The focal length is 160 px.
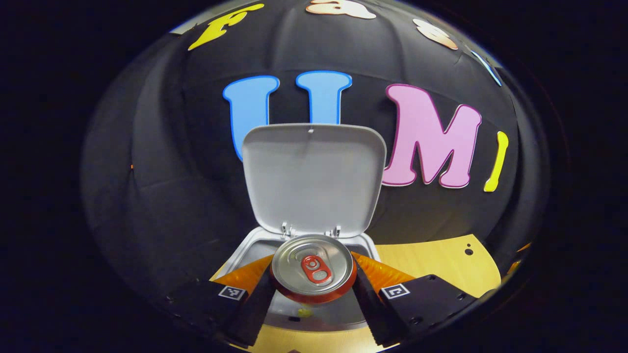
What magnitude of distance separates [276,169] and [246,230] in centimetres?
49.6

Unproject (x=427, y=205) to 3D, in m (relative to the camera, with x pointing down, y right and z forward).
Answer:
(0.093, 0.380, 0.420)

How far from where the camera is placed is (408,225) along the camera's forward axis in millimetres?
473

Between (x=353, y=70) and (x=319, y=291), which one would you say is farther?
(x=353, y=70)

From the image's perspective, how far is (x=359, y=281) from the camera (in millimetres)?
89

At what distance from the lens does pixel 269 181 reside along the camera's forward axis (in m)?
0.21

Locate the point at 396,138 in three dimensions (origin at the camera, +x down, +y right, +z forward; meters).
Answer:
(-0.120, 0.203, 0.337)

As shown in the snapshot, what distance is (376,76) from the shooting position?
0.891 feet

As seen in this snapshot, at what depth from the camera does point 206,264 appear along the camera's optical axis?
1.735 ft

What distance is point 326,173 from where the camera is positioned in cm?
20.4

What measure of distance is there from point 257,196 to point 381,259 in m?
0.52

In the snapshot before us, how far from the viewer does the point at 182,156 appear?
0.41 m

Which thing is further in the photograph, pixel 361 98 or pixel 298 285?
pixel 361 98

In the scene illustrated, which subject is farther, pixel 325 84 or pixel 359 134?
pixel 325 84

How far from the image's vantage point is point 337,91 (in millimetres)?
299

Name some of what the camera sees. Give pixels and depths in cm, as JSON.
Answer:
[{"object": "garbage bin", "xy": [250, 248], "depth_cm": 22.4}, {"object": "lid", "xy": [314, 179], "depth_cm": 20.9}, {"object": "pop can", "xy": [314, 266], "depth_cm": 9.8}]

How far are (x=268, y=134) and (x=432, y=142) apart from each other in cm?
40.4

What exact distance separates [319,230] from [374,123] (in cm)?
29.3
